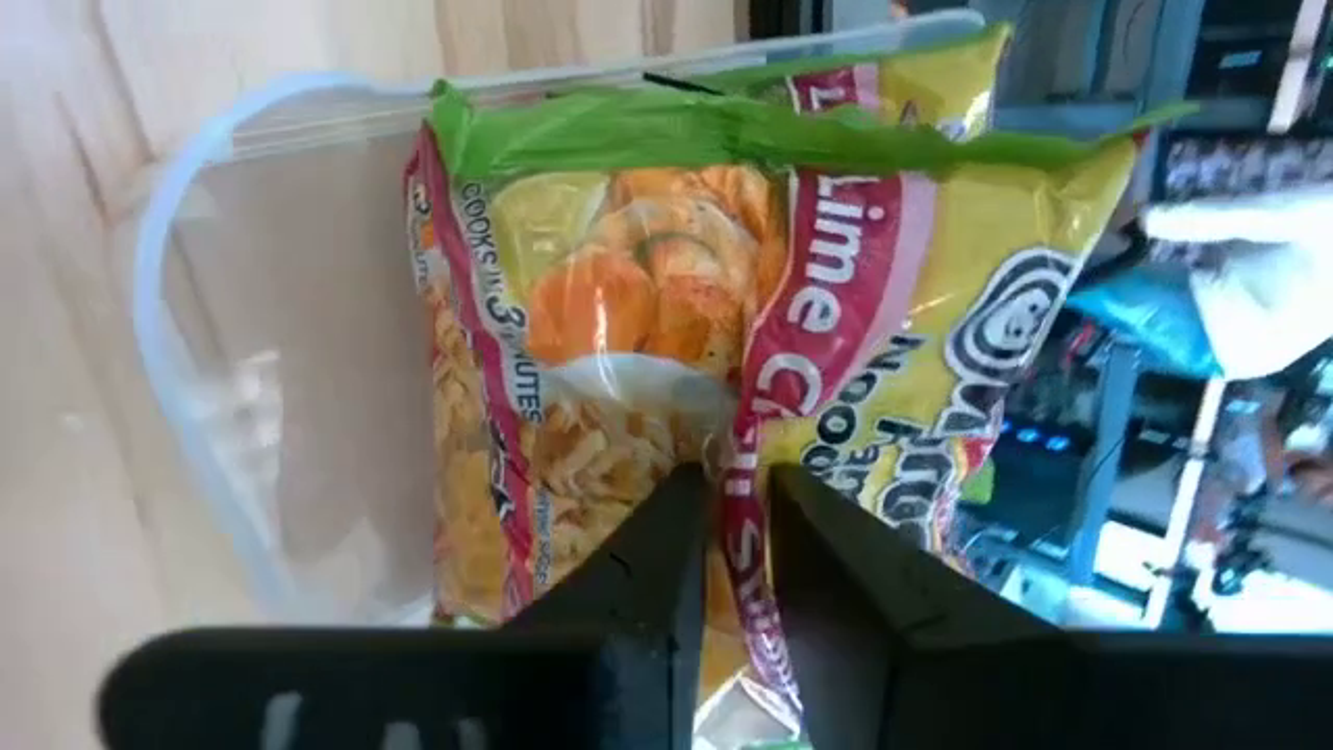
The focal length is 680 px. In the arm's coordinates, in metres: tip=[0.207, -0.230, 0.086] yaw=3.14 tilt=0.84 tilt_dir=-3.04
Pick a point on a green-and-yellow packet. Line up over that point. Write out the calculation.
Green-and-yellow packet: at (709, 292)
Spot straight below the gripper: (443, 382)
Gap right in the picture ~ -0.010 m, ignoring height (the point only appears right of the landing spot because of the viewpoint)
Gap up in the picture ~ 0.034 m
Picture right, in the arm's axes = (cos(yaw), sin(yaw)) = (cos(3.14), sin(3.14)) = (-1.000, 0.002)
Picture up, in the arm's axes = (-sin(yaw), cos(yaw)) = (-0.002, -1.000)
Move = gap right * picture right + gap up * picture up = -0.010 * (-1.000, 0.002) + 0.034 * (-0.002, -1.000) = (0.010, -0.034) m
Target = tip + move = (0.207, -0.230) + (0.010, -0.034) = (0.217, -0.264) m
Length of the move = sqrt(0.010**2 + (-0.034)**2) = 0.035 m
Already lined up (within 0.02 m)? 0.035 >= 0.02, so no
